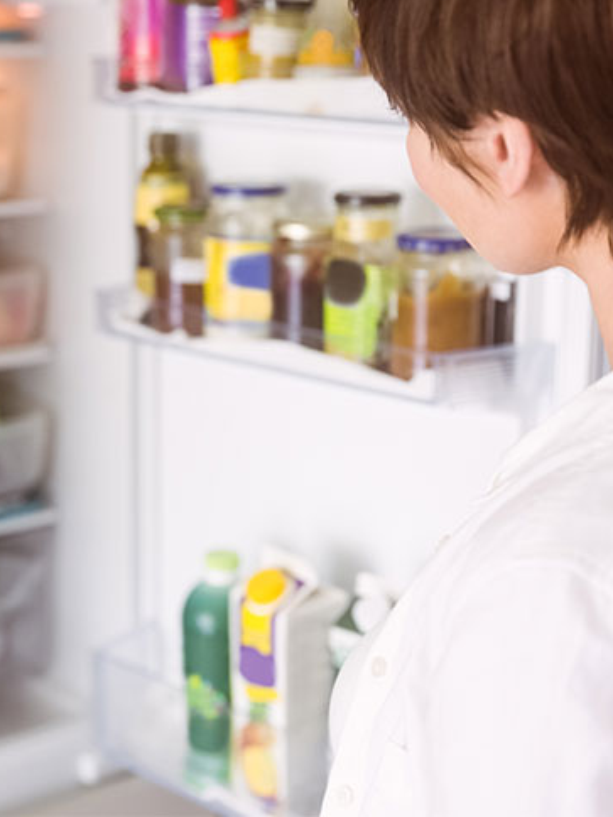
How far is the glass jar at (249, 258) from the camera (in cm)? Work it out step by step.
Endpoints: (249, 183), (233, 327)
True size ≈ 12.9 cm
Size in the image = sqrt((249 - 233)^2 + (327 - 183)^2) = 145 px
Focal length ≈ 2310 px
Depth = focal length * true size / size in the image = 2310 * 12.9 / 145 = 205.5 cm
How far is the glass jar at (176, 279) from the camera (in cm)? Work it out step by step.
Endpoints: (178, 205), (178, 330)
True size ≈ 11.6 cm
Size in the image = 330 - 205 = 125 px
Depth = focal length * true size / size in the image = 2310 * 11.6 / 125 = 214.4 cm
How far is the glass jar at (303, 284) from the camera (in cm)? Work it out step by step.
Endpoints: (302, 221), (293, 341)
True size ≈ 10.7 cm
Size in the image = sqrt((302 - 293)^2 + (341 - 221)^2) = 120 px
Depth = focal length * true size / size in the image = 2310 * 10.7 / 120 = 206.0 cm
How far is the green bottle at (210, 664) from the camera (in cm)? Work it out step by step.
Endpoints: (213, 550), (202, 753)
True size ≈ 18.9 cm
Size in the image = sqrt((213 - 202)^2 + (753 - 550)^2) = 203 px
Depth = focal length * true size / size in the image = 2310 * 18.9 / 203 = 215.1 cm
